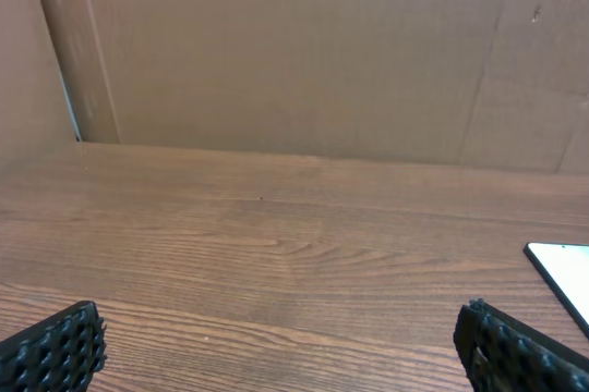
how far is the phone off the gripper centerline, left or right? Right: 295 millimeters
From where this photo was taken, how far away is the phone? ~337 millimeters
